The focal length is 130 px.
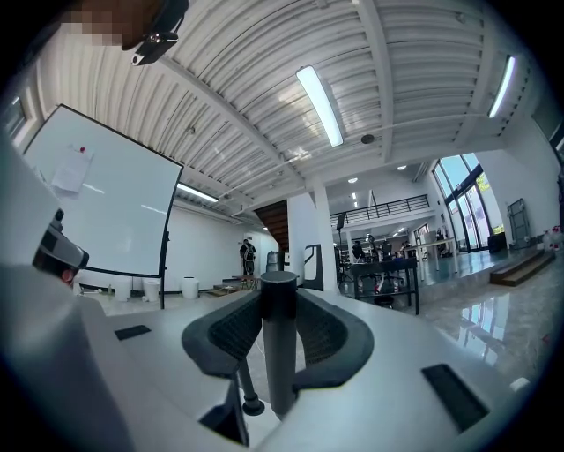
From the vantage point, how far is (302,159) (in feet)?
7.943

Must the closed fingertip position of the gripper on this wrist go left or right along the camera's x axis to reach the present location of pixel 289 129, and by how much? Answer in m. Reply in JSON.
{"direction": "right", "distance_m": 0.114}

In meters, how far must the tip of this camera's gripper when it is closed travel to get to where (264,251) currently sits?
5.565

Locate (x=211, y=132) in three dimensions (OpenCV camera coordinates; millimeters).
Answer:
(-1118, -1424, 1704)

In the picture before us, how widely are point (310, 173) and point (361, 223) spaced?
448.2cm

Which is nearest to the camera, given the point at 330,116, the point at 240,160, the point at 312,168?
the point at 330,116

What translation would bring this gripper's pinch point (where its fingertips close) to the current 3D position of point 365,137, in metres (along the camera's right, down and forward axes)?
(1.140, -1.237, 1.357)

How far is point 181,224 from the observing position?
3408mm

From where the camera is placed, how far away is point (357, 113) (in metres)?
1.427

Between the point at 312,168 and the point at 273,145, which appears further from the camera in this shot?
the point at 312,168

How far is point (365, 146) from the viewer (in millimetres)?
2001

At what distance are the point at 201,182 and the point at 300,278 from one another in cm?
324.5

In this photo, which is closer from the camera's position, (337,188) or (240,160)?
(240,160)

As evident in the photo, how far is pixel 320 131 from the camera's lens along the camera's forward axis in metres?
1.796

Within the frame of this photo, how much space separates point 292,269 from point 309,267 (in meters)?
0.398

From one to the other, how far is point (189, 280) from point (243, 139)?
11.243ft

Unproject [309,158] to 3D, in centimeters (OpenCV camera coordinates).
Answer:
(52.8, -126.3, 240.1)

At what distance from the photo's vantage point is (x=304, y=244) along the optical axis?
11.407ft

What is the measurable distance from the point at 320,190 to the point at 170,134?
9.930ft

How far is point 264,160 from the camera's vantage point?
2414mm

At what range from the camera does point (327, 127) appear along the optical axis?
56.33 inches

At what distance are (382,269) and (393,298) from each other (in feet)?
1.850

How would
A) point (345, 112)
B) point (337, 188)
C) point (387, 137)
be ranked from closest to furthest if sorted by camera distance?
1. point (345, 112)
2. point (387, 137)
3. point (337, 188)

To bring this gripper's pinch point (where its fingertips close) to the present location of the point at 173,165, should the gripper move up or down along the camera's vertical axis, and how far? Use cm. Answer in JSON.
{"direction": "up", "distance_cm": 52.3}

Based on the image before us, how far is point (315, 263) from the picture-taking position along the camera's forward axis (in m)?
2.793

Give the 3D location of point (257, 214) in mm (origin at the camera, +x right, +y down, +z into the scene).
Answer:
(-795, -284, 4235)

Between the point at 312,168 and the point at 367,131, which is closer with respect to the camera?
the point at 367,131
